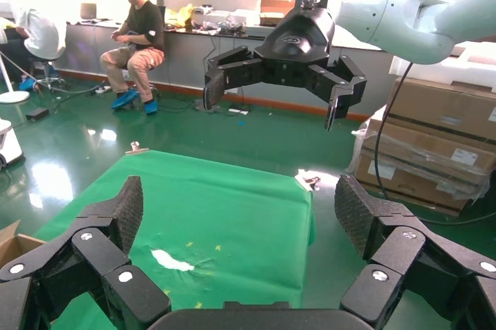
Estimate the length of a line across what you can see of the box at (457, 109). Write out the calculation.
Real span ≈ 29.0 cm
Edge pixels: (449, 139), (464, 86)
Span in pixels = √((464 − 449)² + (139 − 86)²) = 55 px
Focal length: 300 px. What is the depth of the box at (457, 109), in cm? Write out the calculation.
Depth = focal length × real span ÷ span in pixels = 300 × 29.0 ÷ 55 = 158.2 cm
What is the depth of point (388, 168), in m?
1.893
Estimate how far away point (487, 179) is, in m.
1.687
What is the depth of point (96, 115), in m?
2.984
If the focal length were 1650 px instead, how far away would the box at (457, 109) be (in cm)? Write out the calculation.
Depth = focal length × real span ÷ span in pixels = 1650 × 29.0 ÷ 55 = 870.0 cm
